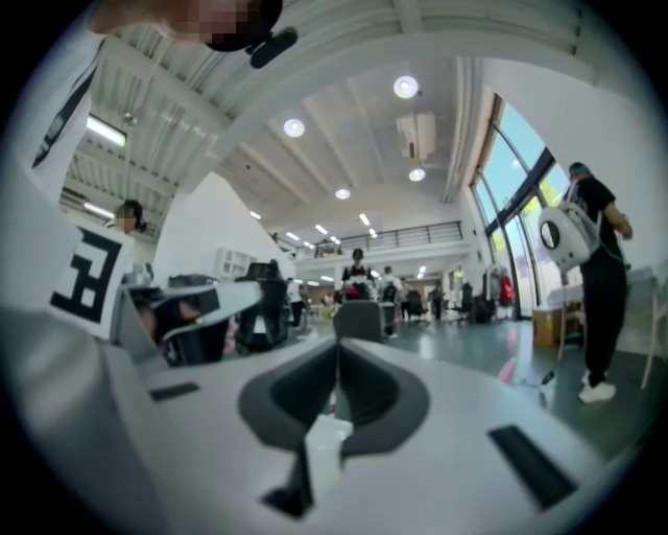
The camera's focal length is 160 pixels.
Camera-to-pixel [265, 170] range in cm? The camera is 560 centimetres from pixel [265, 170].
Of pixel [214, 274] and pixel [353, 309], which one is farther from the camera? Pixel [214, 274], by depth.
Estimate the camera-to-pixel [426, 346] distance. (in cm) 232 centimetres.
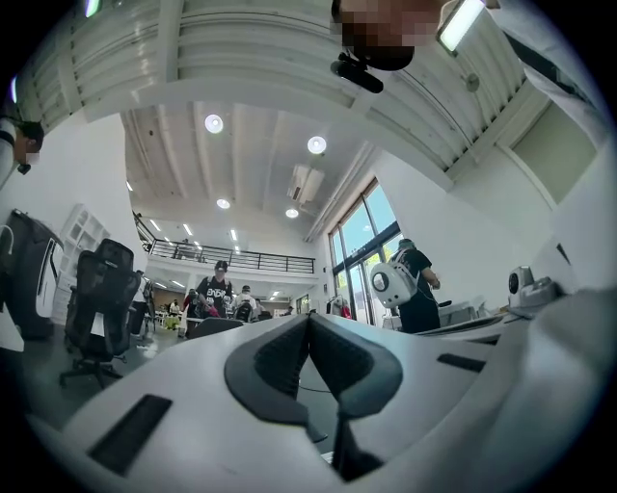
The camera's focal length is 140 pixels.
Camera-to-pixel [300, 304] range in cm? The camera is 721 centimetres from pixel [300, 304].
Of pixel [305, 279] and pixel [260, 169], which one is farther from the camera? Pixel [305, 279], by depth.
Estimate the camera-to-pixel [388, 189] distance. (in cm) 317 centimetres.
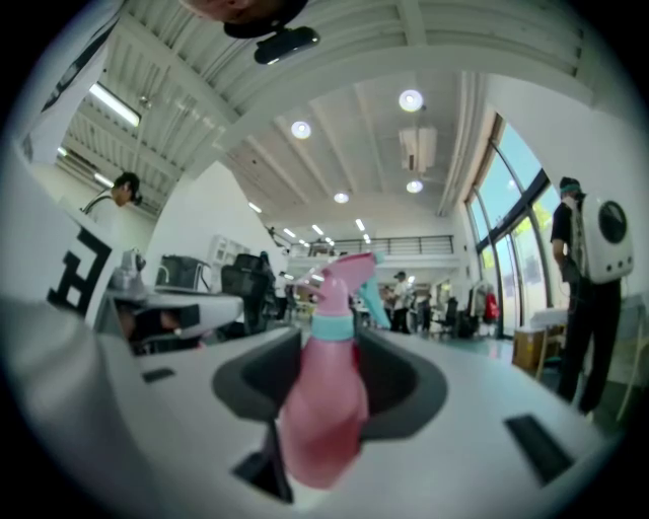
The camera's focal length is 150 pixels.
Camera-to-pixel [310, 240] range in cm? The camera is 842 centimetres from pixel [310, 240].
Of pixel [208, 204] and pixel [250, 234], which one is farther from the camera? Pixel [250, 234], by depth.
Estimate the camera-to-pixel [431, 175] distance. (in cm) 455 centimetres.
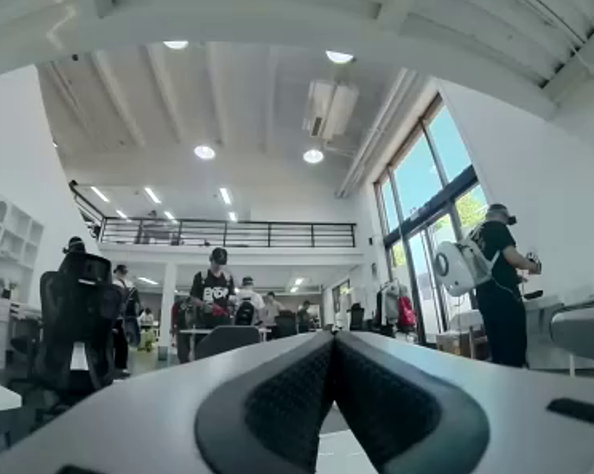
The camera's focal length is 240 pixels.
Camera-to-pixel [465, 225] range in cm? The camera is 326 centimetres from pixel [465, 225].
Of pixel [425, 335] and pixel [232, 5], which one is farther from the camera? Pixel [425, 335], by depth.
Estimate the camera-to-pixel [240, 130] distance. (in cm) 671 centimetres.
